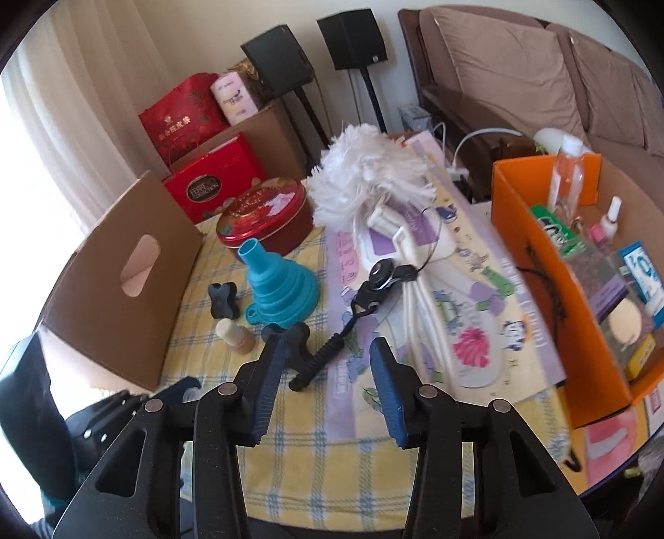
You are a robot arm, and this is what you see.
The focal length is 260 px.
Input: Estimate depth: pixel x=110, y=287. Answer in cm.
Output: 18.7 cm.
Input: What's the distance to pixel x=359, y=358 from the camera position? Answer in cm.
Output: 15.3 cm.
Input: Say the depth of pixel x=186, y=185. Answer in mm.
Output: 618 mm.
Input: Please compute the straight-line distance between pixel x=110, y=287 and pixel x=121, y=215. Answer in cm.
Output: 8.5 cm.
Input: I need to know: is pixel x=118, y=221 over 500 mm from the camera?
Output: Nope.
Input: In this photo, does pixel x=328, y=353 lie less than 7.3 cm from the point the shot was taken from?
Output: Nope.
